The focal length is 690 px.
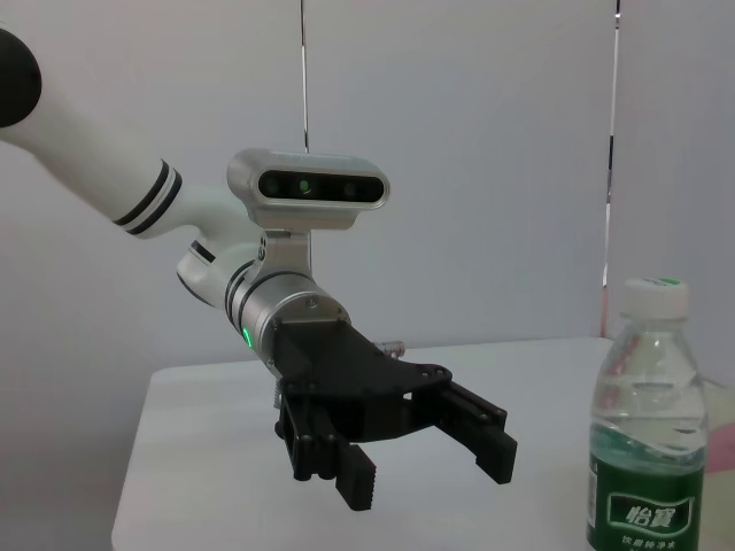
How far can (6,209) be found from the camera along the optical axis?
30.04 inches

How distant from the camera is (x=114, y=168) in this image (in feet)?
1.32

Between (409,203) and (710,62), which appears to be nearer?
(710,62)

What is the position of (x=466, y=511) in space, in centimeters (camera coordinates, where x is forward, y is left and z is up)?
(48.2, -6.3, -16.2)

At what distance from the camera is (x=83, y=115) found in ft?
1.31

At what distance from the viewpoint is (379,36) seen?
820mm

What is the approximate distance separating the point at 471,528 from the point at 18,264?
58.3cm

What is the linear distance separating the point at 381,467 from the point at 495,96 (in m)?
0.51

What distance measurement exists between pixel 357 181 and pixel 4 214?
57.6 centimetres

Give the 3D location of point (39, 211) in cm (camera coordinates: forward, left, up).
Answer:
(77.1, 36.8, 7.2)

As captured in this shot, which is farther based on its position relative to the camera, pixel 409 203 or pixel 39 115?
pixel 409 203

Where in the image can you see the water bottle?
(643, 436)

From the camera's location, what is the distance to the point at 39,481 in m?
0.82

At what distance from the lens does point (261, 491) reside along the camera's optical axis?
512mm

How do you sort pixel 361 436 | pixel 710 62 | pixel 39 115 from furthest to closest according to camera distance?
1. pixel 710 62
2. pixel 39 115
3. pixel 361 436

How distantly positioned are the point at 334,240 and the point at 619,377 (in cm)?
52.9

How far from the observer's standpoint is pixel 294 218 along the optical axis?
353mm

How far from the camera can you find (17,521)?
2.719ft
